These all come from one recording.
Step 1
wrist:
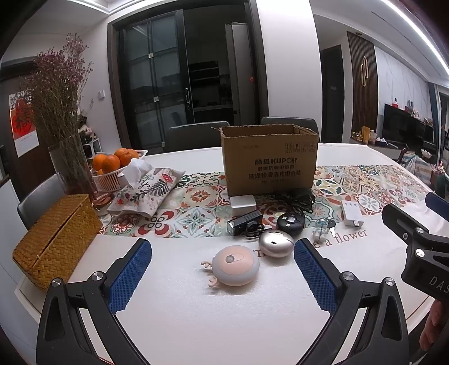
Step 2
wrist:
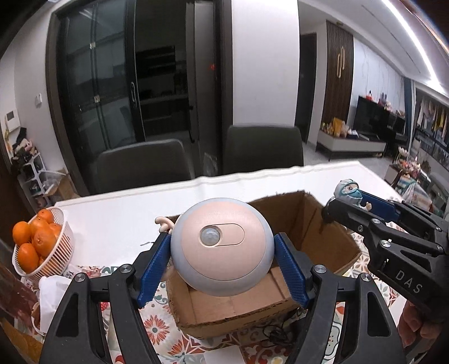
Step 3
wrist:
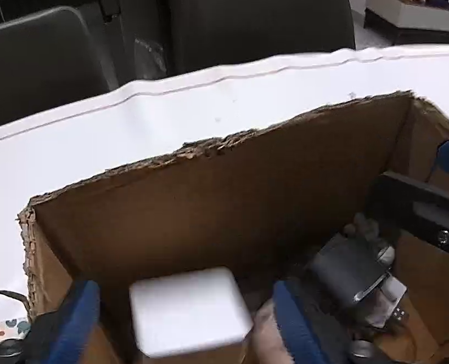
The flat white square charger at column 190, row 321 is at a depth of sixteen centimetres.
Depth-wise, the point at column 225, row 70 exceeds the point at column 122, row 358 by twenty-eight centimetres.
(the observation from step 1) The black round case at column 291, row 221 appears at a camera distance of thirty centimetres.
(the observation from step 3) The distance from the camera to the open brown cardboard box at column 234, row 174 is seventeen centimetres.
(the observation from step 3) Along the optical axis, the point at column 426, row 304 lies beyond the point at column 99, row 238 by six centimetres.
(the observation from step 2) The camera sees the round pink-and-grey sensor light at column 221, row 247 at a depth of nine centimetres.
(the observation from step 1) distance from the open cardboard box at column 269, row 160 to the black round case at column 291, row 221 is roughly fifteen centimetres
